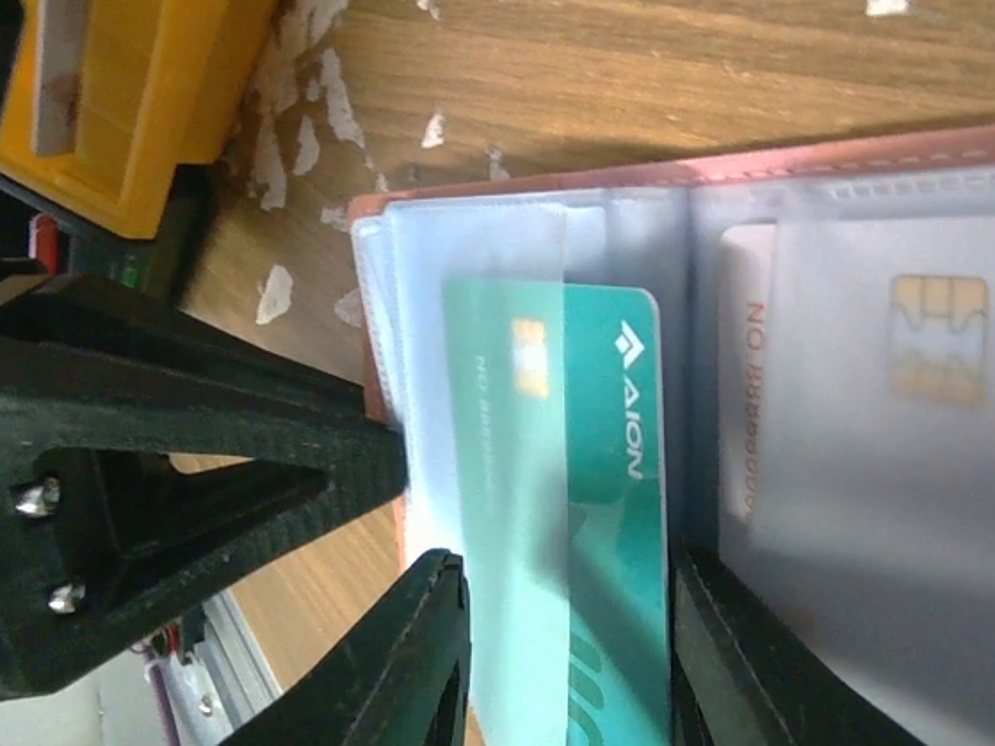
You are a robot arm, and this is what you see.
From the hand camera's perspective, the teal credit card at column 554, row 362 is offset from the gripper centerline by 1 inch up.
